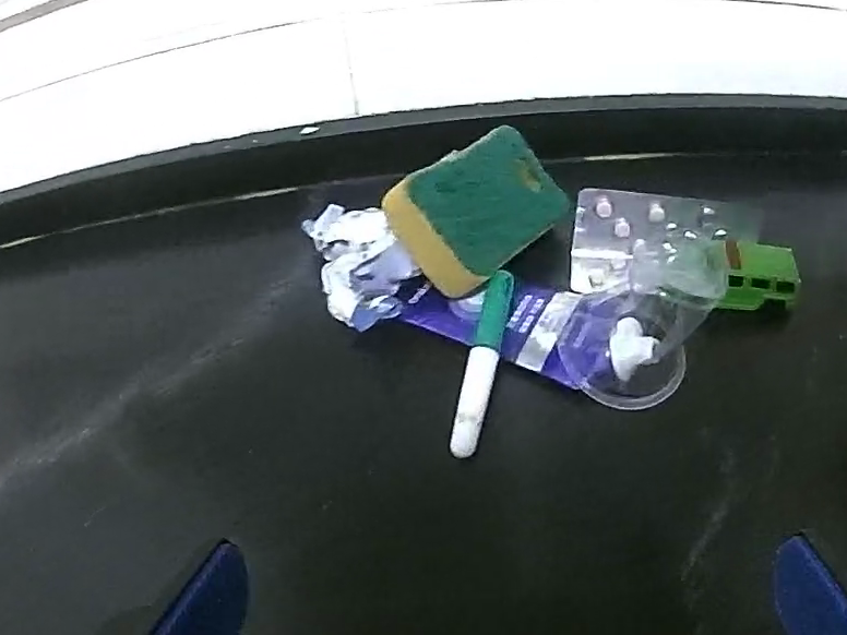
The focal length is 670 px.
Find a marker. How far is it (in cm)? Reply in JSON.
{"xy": [478, 378], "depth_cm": 31.3}
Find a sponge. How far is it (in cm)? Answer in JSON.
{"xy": [478, 219], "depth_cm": 33.3}
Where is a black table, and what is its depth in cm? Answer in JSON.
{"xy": [612, 519], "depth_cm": 28.2}
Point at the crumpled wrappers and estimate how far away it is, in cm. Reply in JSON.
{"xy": [358, 274], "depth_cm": 31.5}
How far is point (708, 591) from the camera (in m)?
0.259
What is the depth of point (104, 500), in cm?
28.7
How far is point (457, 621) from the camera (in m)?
0.255
